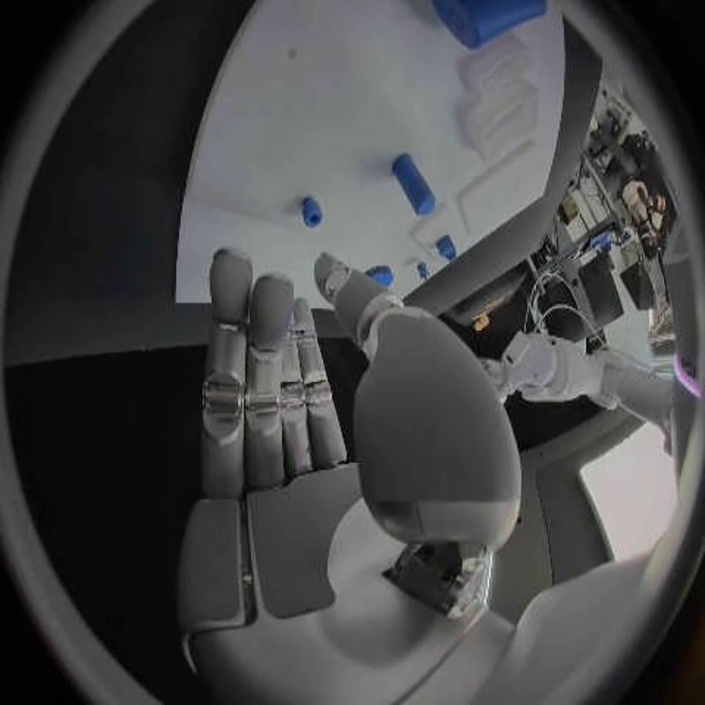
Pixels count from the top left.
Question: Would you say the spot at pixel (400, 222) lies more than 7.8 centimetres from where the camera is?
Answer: yep

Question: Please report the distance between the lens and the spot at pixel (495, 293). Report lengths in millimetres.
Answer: It's roughly 1164 millimetres from the lens.

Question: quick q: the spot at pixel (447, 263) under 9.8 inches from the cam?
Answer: nope

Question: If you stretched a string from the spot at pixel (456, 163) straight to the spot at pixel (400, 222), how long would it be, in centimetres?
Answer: Roughly 7.7 centimetres.

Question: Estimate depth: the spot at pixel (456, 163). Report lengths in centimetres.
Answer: 13.6 centimetres or so.

